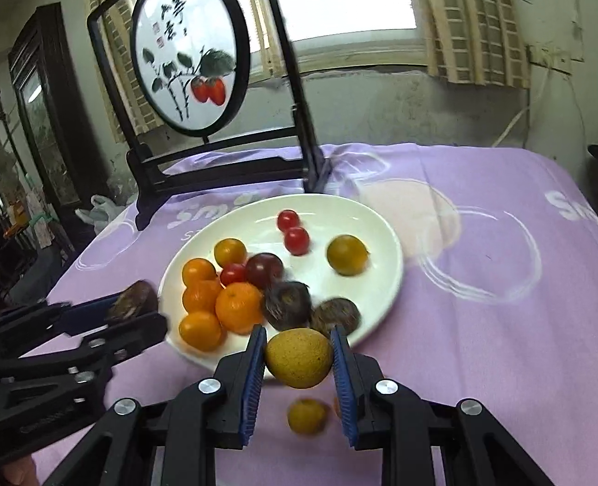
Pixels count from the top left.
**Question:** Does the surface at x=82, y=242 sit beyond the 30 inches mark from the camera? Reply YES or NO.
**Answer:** YES

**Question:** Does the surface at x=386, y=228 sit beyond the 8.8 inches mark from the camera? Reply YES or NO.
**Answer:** YES

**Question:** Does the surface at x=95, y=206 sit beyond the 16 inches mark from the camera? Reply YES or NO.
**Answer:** YES

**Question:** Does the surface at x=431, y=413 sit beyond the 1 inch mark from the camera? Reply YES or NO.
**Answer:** YES

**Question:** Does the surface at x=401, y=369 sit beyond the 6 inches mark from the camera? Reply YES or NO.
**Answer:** YES

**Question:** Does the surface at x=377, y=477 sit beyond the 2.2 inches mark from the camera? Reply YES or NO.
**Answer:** YES

